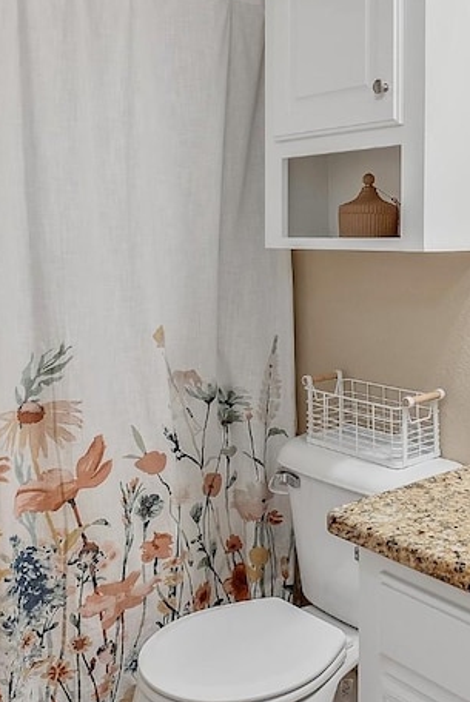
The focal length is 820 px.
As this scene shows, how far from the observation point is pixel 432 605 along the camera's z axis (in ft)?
3.80

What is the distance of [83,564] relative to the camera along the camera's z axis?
1981 millimetres

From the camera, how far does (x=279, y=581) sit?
7.58ft

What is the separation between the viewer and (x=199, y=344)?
2.09m

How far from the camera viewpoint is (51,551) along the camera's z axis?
6.34 ft

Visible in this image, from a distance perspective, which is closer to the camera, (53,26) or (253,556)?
(53,26)

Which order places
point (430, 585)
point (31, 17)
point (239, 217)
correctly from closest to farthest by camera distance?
point (430, 585) → point (31, 17) → point (239, 217)

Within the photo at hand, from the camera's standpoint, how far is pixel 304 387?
7.38 feet

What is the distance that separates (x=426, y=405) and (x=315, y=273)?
0.52m

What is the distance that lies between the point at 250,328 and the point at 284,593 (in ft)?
2.40

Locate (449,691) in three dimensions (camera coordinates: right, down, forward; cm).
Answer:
(29, 45, 114)

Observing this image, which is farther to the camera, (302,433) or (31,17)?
(302,433)

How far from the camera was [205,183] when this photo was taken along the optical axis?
6.67ft

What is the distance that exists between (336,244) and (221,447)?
692 mm

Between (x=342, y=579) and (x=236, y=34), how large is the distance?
4.45 ft

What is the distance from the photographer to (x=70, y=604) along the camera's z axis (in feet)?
6.48

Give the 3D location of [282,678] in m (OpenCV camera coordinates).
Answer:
(0.09, 0.60, 1.61)

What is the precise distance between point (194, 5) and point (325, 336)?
3.00ft

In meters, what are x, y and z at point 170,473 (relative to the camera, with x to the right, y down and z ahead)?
(-0.16, 0.30, 2.09)

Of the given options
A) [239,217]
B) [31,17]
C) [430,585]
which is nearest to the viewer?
[430,585]

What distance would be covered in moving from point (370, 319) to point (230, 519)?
0.65m

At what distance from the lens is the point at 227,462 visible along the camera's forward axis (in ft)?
7.16
